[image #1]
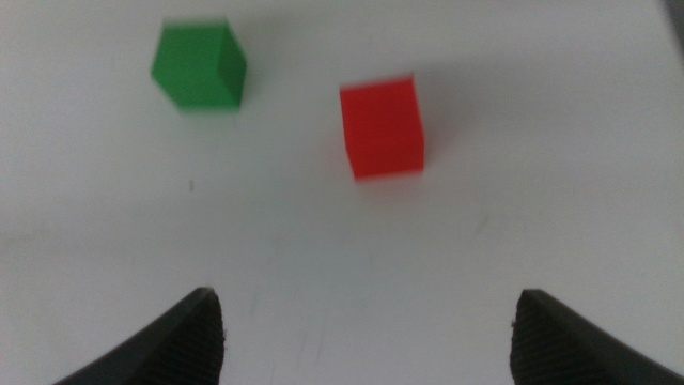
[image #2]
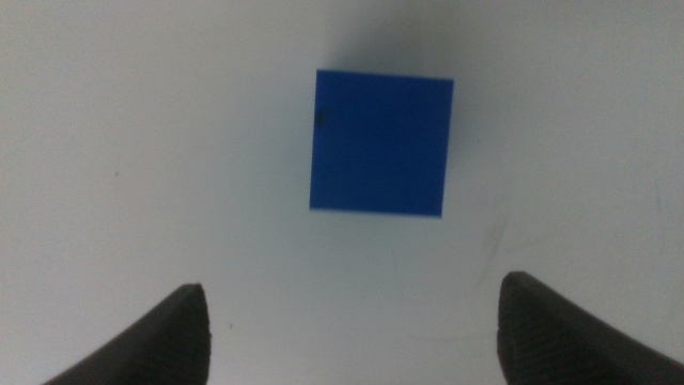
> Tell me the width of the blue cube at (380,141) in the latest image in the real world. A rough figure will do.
about 2 in
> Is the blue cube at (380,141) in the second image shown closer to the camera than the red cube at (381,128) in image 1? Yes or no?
yes
